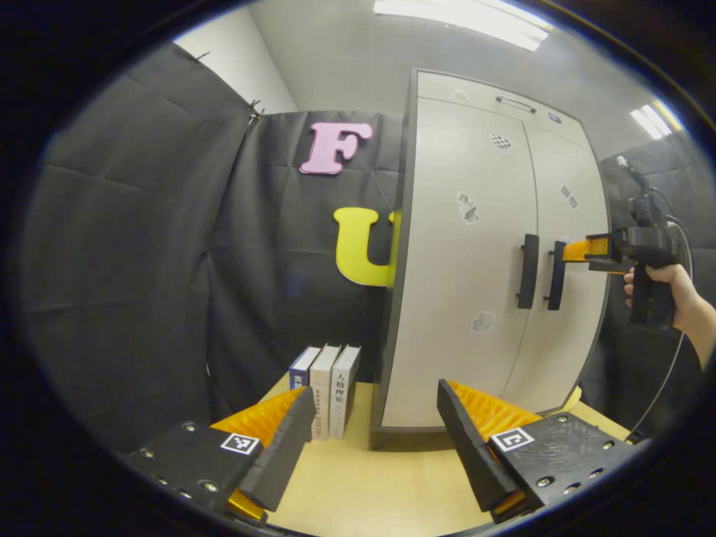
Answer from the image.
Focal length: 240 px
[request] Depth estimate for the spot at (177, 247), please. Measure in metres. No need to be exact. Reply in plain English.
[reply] In camera coordinates, the spot at (177, 247) has a depth of 0.67 metres.
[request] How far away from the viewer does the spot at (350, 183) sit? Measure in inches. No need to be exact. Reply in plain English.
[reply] The spot at (350, 183) is at a depth of 36 inches.
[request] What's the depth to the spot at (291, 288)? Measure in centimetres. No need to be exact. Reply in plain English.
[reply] In camera coordinates, the spot at (291, 288) has a depth of 88 centimetres.
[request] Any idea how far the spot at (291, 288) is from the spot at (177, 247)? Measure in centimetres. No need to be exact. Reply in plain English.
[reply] The real-world distance between the spot at (291, 288) and the spot at (177, 247) is approximately 48 centimetres.
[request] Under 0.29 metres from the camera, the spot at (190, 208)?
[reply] No
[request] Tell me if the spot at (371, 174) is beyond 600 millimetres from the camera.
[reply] Yes
